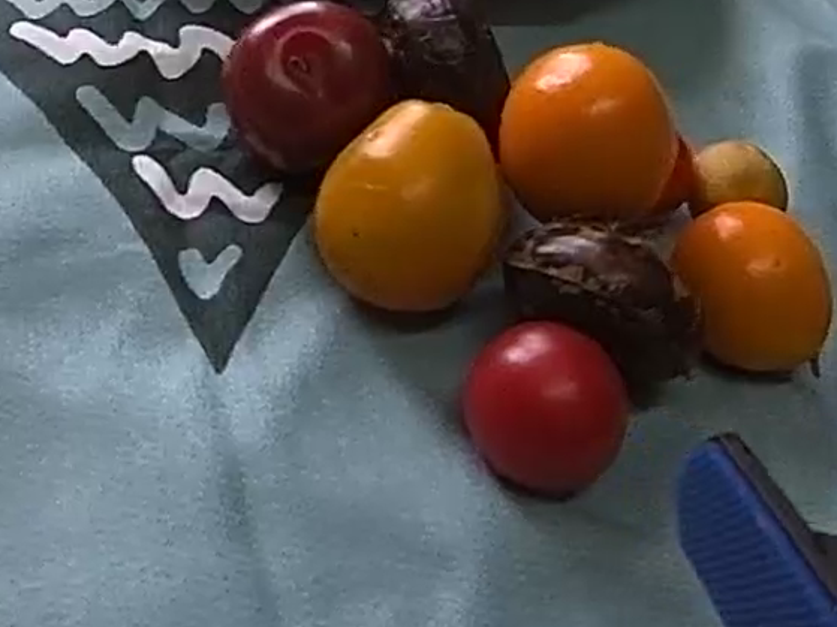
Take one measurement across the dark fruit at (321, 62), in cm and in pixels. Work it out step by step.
Actual size ≈ 3.8 cm
Opposite edges: (242, 140), (367, 18)
Size in the image = √((367 − 242)² + (140 − 18)²) = 175 px
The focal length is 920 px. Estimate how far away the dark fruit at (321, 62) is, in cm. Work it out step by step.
Depth = focal length × actual size / size in the image = 920 × 3.8 / 175 = 20.0 cm
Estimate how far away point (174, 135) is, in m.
0.217
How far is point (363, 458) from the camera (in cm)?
16.1
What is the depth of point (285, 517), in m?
0.151
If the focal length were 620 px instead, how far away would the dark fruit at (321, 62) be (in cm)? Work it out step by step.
Depth = focal length × actual size / size in the image = 620 × 3.8 / 175 = 13.5 cm
